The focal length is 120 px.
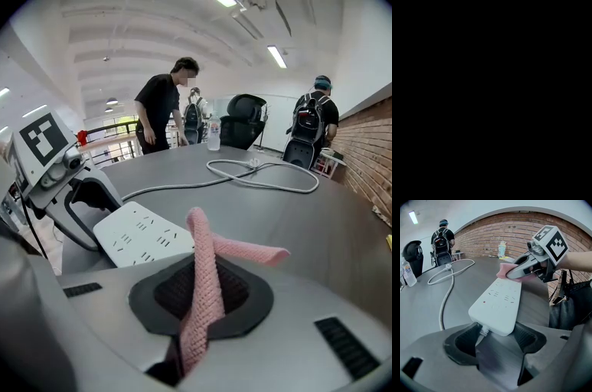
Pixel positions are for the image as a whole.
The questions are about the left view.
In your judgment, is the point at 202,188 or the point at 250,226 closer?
the point at 250,226

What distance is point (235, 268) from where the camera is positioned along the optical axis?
0.066 m

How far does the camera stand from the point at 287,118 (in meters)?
3.009

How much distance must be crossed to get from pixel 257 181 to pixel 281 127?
4998 mm

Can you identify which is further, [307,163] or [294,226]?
[307,163]

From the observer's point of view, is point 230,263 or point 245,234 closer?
point 230,263

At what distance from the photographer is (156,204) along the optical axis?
0.770 ft

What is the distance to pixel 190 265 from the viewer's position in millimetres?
80

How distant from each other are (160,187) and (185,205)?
0.302 feet

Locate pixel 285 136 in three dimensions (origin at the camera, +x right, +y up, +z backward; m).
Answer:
(3.389, 2.276, -3.337)

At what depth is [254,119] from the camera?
62.1 cm

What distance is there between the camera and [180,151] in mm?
580

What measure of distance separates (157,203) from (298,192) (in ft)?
1.205

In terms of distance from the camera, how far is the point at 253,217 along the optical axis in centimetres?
19.2

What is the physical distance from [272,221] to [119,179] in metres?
0.429

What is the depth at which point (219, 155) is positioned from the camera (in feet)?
1.722

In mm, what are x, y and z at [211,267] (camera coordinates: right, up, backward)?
(11, -54, -78)
